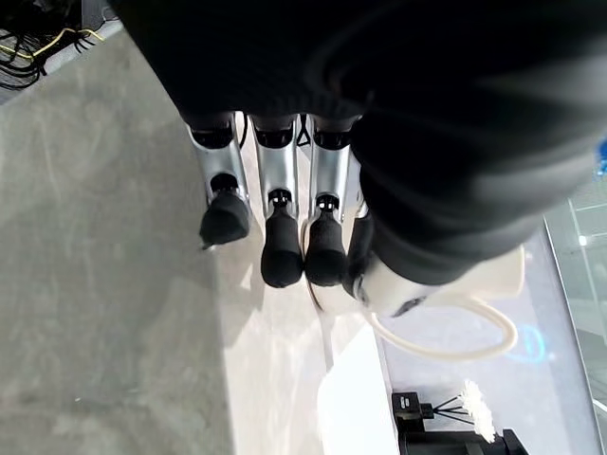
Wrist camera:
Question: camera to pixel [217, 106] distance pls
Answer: around 81mm

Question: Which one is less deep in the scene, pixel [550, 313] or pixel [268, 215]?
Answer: pixel [268, 215]

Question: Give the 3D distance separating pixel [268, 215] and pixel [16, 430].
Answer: around 143mm

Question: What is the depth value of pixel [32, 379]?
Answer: around 128mm

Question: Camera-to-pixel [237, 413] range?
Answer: around 108mm

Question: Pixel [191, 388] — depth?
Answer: around 110mm

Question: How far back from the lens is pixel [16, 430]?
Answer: around 125mm

